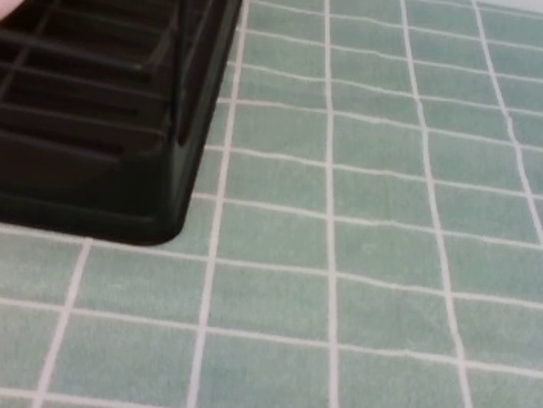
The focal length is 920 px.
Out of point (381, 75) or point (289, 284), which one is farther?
point (381, 75)

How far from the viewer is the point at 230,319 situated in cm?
28.8

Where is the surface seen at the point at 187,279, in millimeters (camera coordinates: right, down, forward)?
(-27, 25, 298)

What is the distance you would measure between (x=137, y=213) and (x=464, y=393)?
0.118 meters

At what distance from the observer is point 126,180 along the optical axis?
11.81 inches

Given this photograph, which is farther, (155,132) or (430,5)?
(430,5)

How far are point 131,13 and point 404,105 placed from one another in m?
0.121

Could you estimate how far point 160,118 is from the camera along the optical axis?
32.9 centimetres

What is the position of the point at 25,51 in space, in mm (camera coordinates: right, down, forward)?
(-90, -56, 345)

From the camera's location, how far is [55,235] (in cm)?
30.3

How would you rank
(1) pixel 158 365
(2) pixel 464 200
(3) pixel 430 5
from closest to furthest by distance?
1. (1) pixel 158 365
2. (2) pixel 464 200
3. (3) pixel 430 5

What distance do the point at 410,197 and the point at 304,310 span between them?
0.079 meters

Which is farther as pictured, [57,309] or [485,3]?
[485,3]

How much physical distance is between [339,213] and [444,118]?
8.8 cm

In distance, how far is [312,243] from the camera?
323mm

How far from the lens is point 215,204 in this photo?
0.329 m

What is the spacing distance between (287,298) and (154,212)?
0.170ft

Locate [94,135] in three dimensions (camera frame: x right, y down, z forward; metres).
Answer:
(-0.059, -0.023, 0.309)

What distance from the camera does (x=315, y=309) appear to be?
11.75 inches

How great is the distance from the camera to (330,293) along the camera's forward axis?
1.000ft

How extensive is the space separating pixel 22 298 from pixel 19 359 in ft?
0.079

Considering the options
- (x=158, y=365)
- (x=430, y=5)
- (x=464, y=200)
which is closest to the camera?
(x=158, y=365)

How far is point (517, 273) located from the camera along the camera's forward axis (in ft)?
1.080
